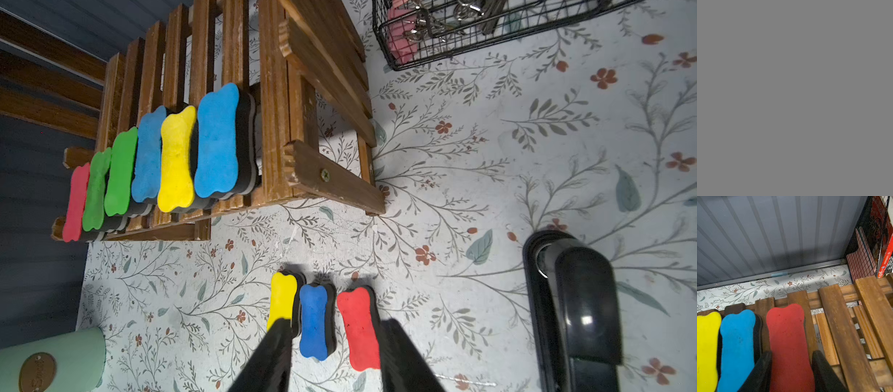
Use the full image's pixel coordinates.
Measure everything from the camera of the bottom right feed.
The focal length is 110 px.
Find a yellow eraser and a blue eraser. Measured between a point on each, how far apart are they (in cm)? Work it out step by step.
Yellow eraser: pixel (700, 348), depth ≈ 10.6 cm
Blue eraser: pixel (737, 345), depth ≈ 10.2 cm
Difference in the image plane ≈ 3.8 cm
Depth difference = 10.6 - 10.2 = 0.4 cm
Distance = √(difference in the image plane² + depth difference²) = √(3.8² + 0.4²) = 3.8 cm
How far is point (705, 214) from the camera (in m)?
0.277
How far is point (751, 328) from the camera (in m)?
0.108
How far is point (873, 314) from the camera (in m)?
0.116
